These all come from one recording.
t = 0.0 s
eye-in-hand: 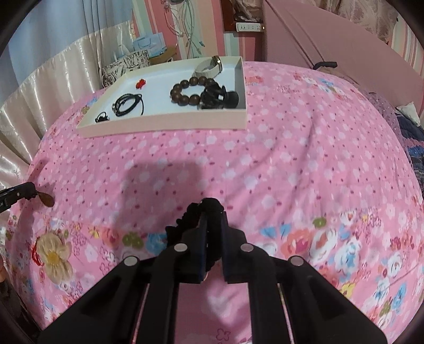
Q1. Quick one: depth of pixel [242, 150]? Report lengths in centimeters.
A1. 20.1 centimeters

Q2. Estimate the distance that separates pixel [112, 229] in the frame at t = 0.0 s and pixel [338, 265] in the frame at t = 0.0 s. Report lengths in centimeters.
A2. 25.1 centimeters

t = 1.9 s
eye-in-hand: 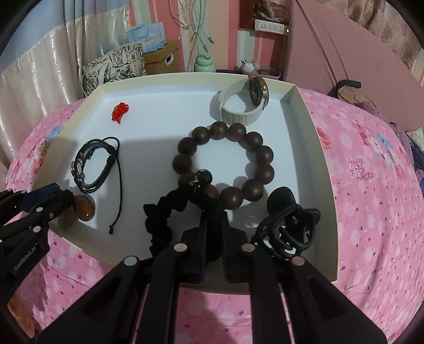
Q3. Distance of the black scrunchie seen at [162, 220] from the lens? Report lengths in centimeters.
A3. 11.9 centimeters

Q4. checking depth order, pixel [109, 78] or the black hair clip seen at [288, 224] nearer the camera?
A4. The black hair clip seen at [288, 224]

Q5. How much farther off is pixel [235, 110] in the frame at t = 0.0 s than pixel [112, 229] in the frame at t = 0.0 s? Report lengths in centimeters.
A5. 3.6 centimeters

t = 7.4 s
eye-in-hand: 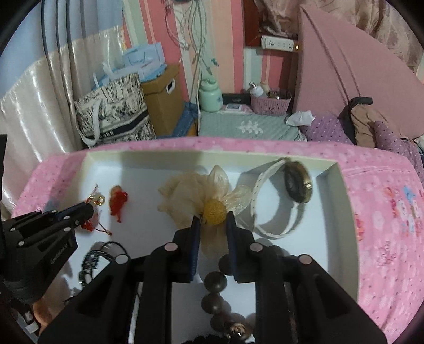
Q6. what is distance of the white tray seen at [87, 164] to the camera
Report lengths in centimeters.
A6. 18.7 centimeters

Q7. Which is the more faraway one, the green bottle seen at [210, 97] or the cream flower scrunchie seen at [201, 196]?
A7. The green bottle

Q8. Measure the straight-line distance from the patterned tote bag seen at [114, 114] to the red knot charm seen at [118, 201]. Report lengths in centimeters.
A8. 37.9 centimeters

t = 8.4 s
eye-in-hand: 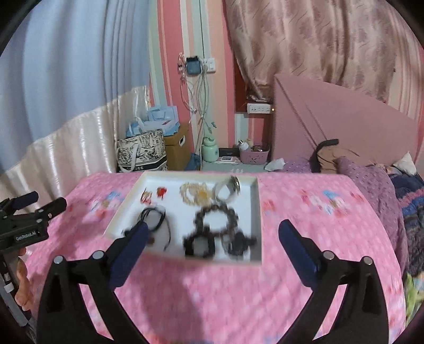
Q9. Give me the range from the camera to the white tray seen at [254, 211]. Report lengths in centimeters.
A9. 36.0 centimeters

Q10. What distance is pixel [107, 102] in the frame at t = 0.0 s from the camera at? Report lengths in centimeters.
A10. 32.0 centimeters

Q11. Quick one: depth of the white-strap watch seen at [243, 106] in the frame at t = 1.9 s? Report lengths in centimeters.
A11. 20.5 centimeters

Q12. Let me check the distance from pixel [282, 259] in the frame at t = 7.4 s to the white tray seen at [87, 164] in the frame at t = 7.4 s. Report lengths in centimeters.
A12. 25.4 centimeters

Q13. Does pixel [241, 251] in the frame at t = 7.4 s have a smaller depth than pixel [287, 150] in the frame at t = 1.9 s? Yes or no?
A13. Yes

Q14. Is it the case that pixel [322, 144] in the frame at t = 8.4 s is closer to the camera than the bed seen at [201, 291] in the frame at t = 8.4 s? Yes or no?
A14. No

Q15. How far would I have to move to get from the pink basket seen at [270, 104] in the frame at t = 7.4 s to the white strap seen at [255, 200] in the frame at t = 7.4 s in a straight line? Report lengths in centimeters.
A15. 67.6 centimeters

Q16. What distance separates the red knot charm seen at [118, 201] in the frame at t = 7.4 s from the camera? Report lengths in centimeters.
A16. 16.2 centimeters

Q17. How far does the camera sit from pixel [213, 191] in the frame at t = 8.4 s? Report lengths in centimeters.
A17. 43.0 centimeters

